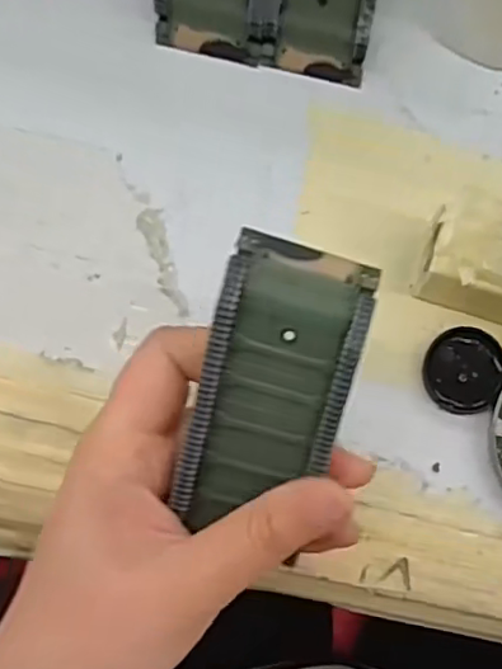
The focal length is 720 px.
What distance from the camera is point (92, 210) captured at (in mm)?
318

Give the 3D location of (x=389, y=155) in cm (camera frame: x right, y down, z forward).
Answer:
(6.1, -7.4, 32.1)

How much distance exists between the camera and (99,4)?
34.1cm

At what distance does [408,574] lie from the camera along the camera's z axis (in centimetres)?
27.5

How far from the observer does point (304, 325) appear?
0.213 metres

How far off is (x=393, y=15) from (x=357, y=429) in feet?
0.599

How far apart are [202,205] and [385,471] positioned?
133 millimetres

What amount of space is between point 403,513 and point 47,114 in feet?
0.714

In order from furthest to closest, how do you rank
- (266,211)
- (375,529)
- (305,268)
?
(266,211), (375,529), (305,268)

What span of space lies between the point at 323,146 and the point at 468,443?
0.139 metres

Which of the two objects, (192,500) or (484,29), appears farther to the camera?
(484,29)

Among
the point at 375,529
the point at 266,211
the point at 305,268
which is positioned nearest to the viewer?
the point at 305,268

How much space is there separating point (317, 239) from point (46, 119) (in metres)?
0.118

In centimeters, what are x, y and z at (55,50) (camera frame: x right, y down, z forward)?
(-7.6, -11.1, 33.7)

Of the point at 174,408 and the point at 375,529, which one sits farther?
the point at 375,529

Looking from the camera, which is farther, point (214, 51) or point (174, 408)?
point (214, 51)

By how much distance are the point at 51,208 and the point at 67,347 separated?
5.6 centimetres

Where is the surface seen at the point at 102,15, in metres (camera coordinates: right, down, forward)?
(-0.057, -0.126, 0.339)

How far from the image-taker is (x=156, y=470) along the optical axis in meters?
0.222

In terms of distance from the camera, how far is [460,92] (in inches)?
12.97

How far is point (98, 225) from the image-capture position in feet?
1.039

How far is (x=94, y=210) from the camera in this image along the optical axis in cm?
31.7

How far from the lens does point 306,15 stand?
1.062ft
